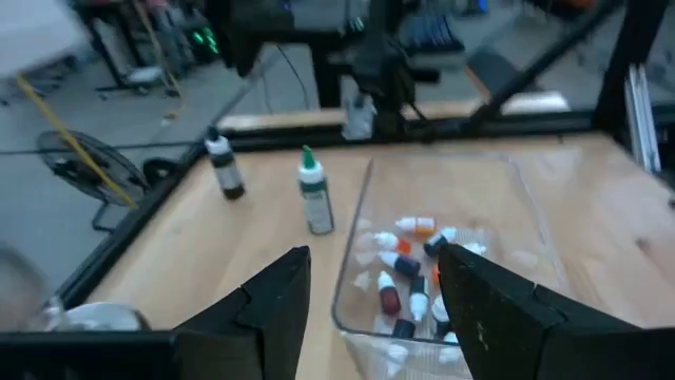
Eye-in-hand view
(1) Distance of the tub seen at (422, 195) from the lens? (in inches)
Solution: 19 in
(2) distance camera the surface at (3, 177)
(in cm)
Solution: 262 cm
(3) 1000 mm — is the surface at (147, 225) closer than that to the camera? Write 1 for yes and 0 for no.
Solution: 1
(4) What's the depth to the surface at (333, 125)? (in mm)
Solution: 674 mm
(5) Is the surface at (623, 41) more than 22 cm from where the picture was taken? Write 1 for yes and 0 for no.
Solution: 1
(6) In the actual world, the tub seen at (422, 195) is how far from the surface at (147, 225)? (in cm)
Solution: 41 cm
